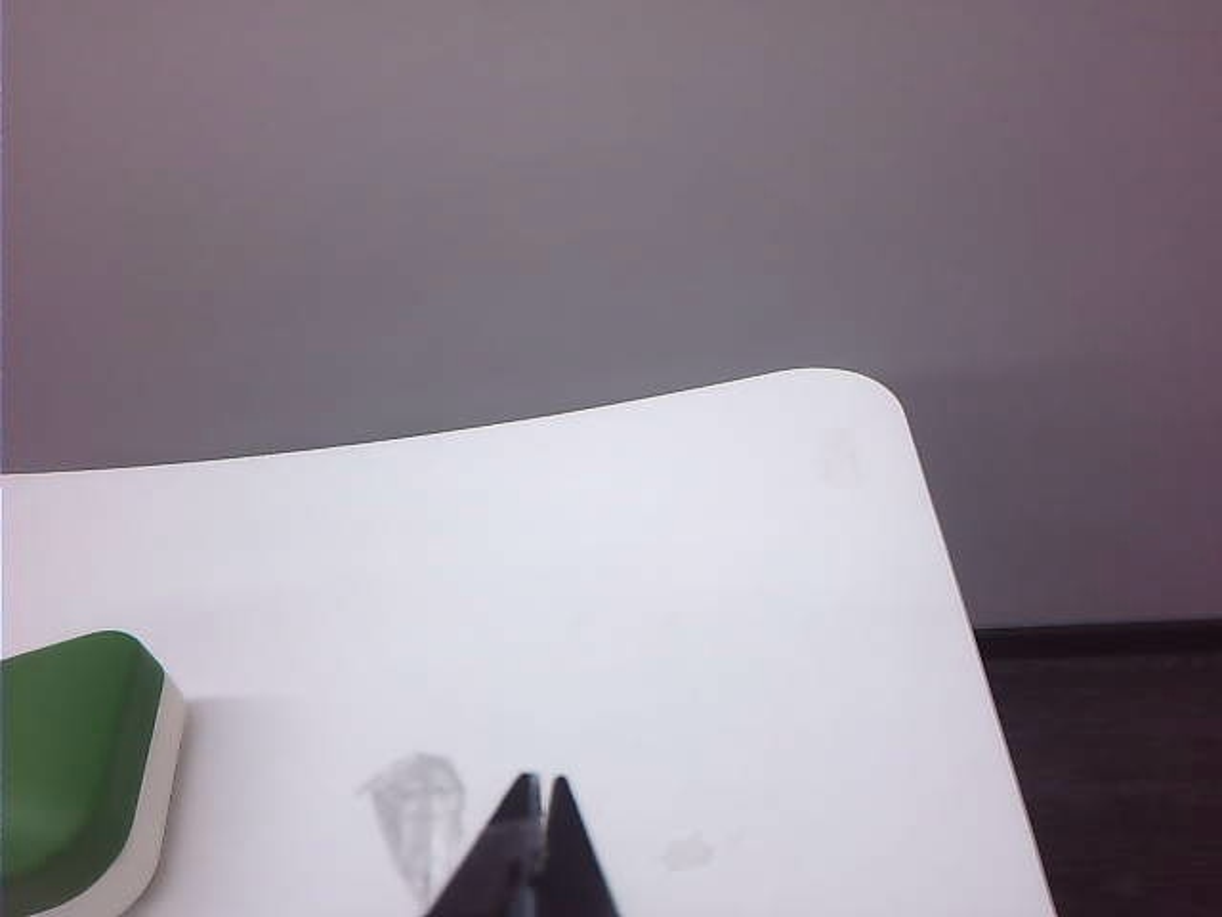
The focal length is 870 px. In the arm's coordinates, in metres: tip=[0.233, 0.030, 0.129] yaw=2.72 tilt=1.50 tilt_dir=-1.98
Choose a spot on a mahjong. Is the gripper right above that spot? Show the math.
Mahjong: at (81, 767)
Going straight down, the gripper lands: below the image
Gap right in the image: about -0.198 m
Gap up in the image: about 0.114 m
Image right, in the arm's axes = (cos(yaw), sin(yaw)) = (cos(2.72), sin(2.72)) = (-0.912, 0.409)
Image up, in the arm's axes = (-sin(yaw), cos(yaw)) = (-0.409, -0.912)
Move = gap right * image right + gap up * image up = -0.198 * (-0.912, 0.409) + 0.114 * (-0.409, -0.912) = (0.134, -0.185) m
Goal = tip + move = (0.233, 0.030) + (0.134, -0.185) = (0.367, -0.155) m
Distance to move = sqrt(0.134^2 + (-0.185)^2) = 0.228 m
Lined up (within 0.02 m)? 0.228 >= 0.02, so no
